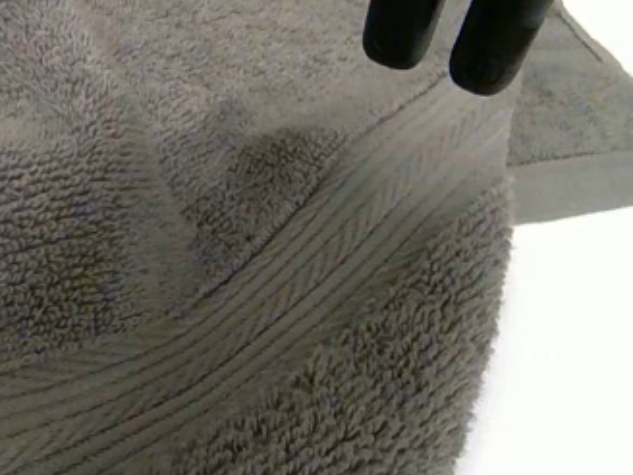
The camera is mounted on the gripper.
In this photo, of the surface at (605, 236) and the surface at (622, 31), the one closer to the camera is the surface at (605, 236).
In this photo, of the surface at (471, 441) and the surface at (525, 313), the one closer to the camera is the surface at (471, 441).
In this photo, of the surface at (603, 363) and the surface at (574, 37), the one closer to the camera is the surface at (603, 363).
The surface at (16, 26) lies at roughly 215 mm from the camera.
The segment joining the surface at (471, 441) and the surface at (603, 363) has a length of 56 mm.
